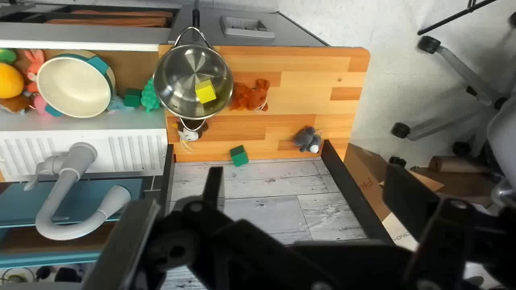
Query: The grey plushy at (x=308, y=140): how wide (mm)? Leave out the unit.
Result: 51
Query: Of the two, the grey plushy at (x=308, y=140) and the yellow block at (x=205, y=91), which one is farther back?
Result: grey plushy
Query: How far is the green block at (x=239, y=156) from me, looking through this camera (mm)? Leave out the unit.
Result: 638
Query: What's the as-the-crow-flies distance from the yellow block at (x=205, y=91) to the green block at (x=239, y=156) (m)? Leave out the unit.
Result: 0.165
